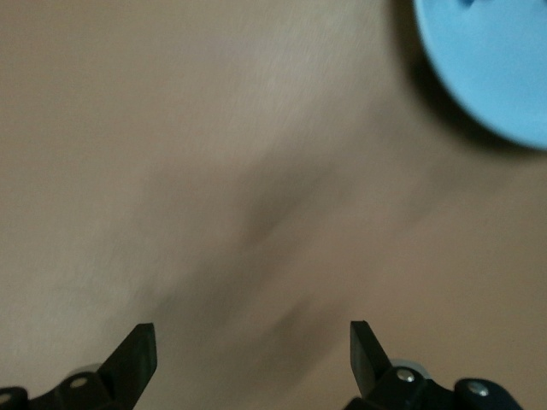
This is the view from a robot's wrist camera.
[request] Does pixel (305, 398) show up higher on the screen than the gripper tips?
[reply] no
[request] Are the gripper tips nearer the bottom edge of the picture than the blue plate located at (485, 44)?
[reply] yes
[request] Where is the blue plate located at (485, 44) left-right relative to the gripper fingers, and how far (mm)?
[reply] right: 137 mm
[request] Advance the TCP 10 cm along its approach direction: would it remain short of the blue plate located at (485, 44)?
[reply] no
